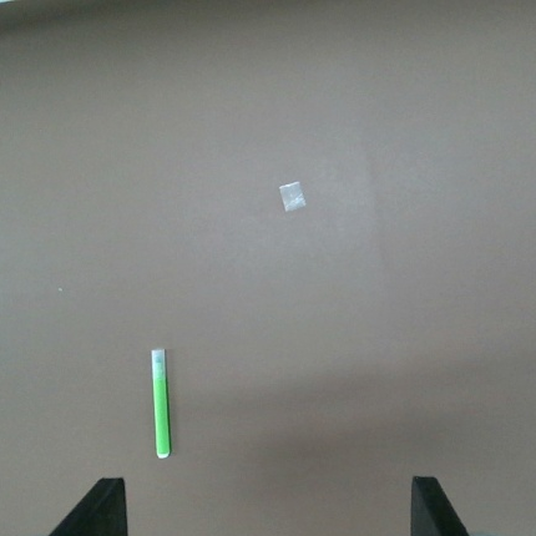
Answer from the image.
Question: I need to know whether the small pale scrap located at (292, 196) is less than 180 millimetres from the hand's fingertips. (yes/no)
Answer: no

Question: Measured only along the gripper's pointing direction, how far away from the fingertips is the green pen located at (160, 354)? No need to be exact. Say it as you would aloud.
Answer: four hundred seventeen millimetres

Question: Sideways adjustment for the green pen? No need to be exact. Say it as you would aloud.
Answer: left by one hundred sixty millimetres

